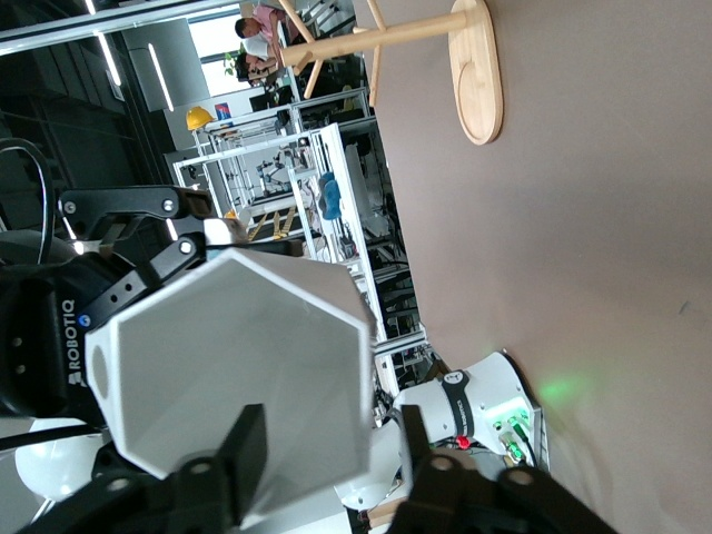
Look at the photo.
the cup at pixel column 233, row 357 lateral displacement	left 39 millimetres
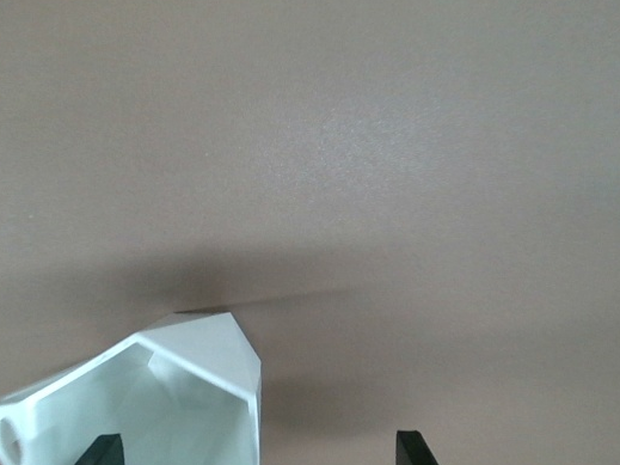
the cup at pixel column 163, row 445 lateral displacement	left 50 millimetres
